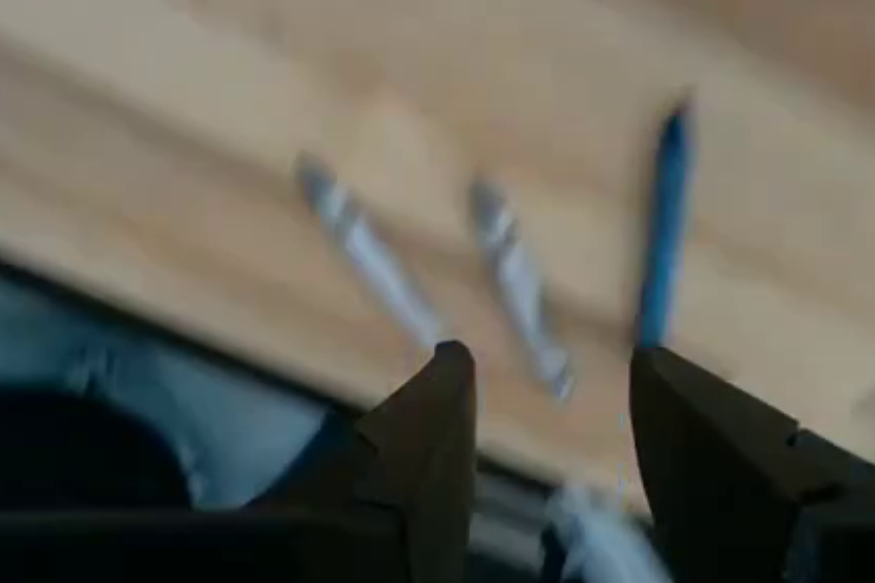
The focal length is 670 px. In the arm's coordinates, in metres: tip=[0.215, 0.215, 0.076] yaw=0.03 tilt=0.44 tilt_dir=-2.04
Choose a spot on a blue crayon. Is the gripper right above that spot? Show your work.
Blue crayon: at (677, 141)
Going straight down, the gripper lands at: (615, 114)
Gap right in the picture: about 0.016 m
Gap up in the picture: about -0.005 m
Picture right, in the arm's axes = (cos(yaw), sin(yaw)) = (cos(0.03), sin(0.03)) = (1.000, 0.030)
Picture up, in the arm's axes = (-sin(yaw), cos(yaw)) = (-0.030, 1.000)
Move = gap right * picture right + gap up * picture up = 0.016 * (1.000, 0.030) + (-0.005) * (-0.030, 1.000) = (0.016, -0.005) m
Target = tip + move = (0.215, 0.215) + (0.016, -0.005) = (0.231, 0.210) m
Distance to move = sqrt(0.016^2 + (-0.005)^2) = 0.017 m
Lined up (within 0.02 m)? 0.017 < 0.02, so yes
